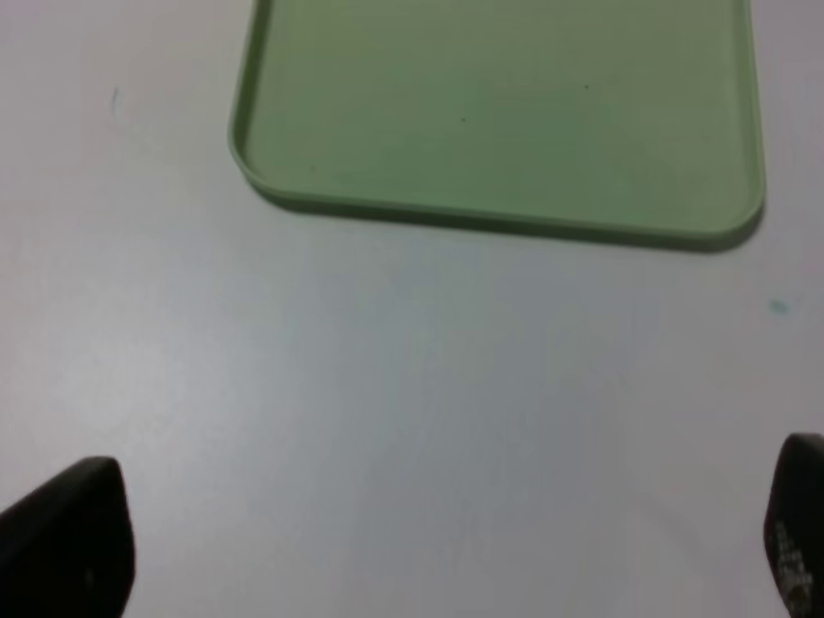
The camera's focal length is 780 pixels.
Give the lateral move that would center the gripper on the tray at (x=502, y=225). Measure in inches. For the tray at (x=502, y=225): 1.5 inches right.
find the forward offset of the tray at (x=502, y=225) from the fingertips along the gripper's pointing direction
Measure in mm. I'd say 262 millimeters.
